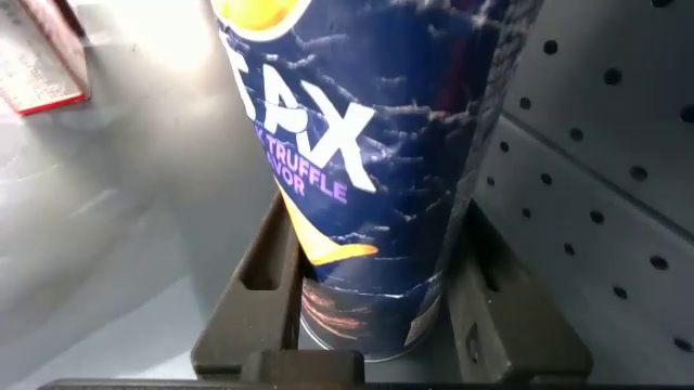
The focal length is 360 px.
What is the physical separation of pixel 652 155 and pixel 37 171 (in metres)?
0.349

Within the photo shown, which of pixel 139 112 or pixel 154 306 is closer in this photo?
pixel 154 306

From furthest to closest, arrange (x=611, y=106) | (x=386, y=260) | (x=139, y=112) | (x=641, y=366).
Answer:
(x=139, y=112)
(x=641, y=366)
(x=611, y=106)
(x=386, y=260)

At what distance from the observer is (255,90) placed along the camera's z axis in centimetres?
5.9

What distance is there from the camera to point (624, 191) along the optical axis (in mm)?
143

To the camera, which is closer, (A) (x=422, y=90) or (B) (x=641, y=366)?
(A) (x=422, y=90)

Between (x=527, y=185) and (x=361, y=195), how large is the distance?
142mm

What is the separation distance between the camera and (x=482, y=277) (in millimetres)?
86

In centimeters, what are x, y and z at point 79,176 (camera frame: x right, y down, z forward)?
(-18.4, -1.2, 24.6)

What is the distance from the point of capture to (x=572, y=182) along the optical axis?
15.8 cm

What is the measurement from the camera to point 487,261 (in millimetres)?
90

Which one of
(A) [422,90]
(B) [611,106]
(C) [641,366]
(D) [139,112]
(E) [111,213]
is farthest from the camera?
(D) [139,112]

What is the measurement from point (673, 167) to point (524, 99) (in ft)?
0.192

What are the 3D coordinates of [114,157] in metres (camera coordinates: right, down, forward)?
(-0.167, -0.026, 0.257)

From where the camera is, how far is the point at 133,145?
0.871 feet

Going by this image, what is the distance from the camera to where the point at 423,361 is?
0.520 ft

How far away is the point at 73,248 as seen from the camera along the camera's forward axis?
207 millimetres

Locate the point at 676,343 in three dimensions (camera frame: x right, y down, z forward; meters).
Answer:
(0.139, 0.063, 0.151)

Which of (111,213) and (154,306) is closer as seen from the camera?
(154,306)

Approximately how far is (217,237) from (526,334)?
176mm

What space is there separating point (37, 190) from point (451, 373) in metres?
0.277

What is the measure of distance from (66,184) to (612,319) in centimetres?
33.0

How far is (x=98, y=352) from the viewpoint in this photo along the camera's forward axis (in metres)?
0.167
